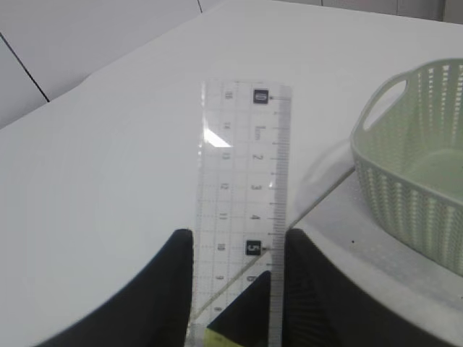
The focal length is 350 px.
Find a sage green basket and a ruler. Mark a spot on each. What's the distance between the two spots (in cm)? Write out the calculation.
Sage green basket: at (409, 155), depth ~ 34.5 cm
Ruler: at (240, 230), depth ~ 11.9 cm
Gap across the image ~ 17.0 cm
Depth gap = 34.5 - 11.9 = 22.6 cm
Total distance = sqrt(gap across the image**2 + depth gap**2) = sqrt(17.0**2 + 22.6**2) = 28.3 cm
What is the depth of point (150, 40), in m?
0.80
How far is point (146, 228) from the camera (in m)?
0.39
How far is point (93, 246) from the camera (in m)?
0.39
